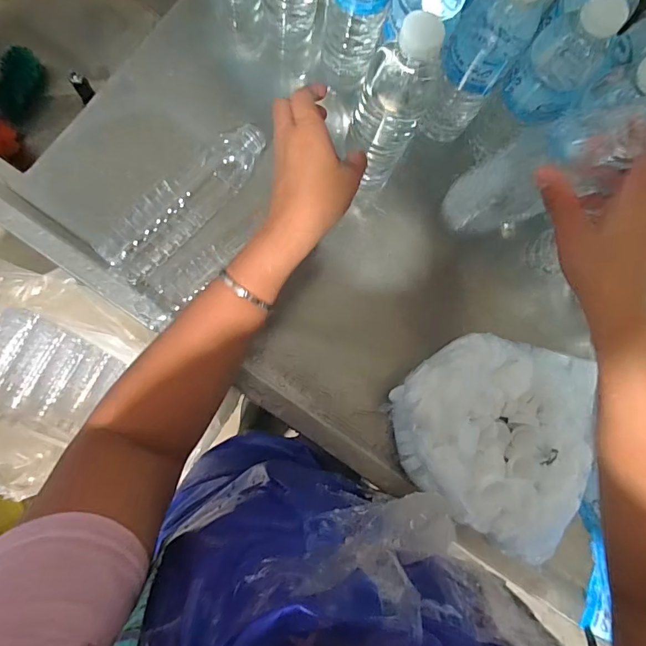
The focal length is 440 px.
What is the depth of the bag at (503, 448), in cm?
45.8
